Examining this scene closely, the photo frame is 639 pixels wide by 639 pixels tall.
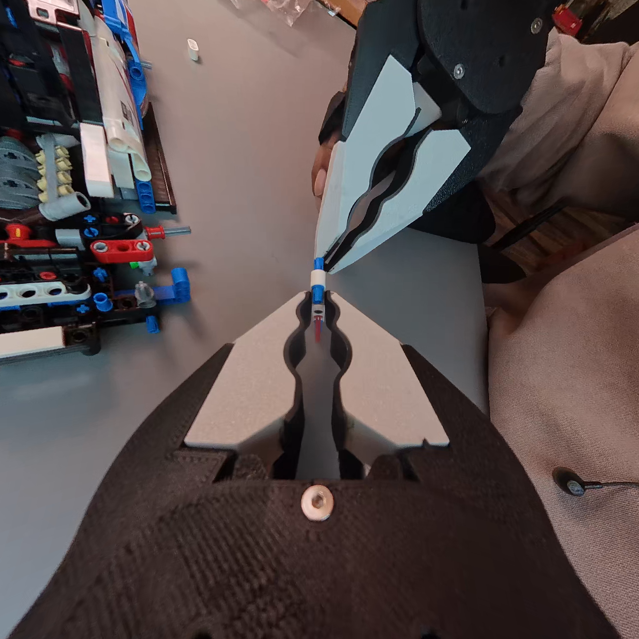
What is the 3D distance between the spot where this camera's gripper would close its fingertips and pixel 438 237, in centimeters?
20.2

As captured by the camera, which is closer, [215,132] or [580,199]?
[215,132]

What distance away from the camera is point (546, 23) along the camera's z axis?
0.13m

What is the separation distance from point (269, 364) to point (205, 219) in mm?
139

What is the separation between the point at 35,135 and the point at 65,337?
10.1 centimetres

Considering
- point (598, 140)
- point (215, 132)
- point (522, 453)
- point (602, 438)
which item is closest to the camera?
point (602, 438)

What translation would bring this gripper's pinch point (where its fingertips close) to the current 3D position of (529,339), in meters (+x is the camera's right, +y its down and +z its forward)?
(0.169, 0.030, 0.063)

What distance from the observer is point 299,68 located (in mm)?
318

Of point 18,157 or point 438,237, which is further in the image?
point 438,237

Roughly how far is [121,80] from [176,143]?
53 mm

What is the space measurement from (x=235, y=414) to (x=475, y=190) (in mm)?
383

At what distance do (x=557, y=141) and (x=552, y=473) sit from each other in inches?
12.54

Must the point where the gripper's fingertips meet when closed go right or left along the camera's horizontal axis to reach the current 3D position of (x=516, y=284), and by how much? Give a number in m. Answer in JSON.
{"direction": "right", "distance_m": 0.245}

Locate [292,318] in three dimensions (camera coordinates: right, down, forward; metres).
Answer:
(-0.011, 0.000, 0.109)

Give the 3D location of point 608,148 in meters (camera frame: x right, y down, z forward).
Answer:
(0.292, -0.172, 0.271)

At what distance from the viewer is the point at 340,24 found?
1.411 feet

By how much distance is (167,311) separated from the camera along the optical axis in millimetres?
148

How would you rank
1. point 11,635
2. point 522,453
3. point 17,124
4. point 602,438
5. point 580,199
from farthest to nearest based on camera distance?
point 580,199 → point 522,453 → point 602,438 → point 17,124 → point 11,635

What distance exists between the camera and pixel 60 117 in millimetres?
111

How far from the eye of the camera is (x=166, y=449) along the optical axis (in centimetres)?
6.3

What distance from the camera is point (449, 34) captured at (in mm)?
121

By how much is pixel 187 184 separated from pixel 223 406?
177 millimetres

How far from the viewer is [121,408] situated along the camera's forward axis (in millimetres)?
122

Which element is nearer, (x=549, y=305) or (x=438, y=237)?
(x=549, y=305)

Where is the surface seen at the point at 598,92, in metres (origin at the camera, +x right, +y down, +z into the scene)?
(0.265, -0.216, 0.254)

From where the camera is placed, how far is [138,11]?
0.796 feet

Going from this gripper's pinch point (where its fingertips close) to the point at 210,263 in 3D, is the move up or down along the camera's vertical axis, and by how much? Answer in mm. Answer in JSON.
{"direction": "up", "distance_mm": 21}
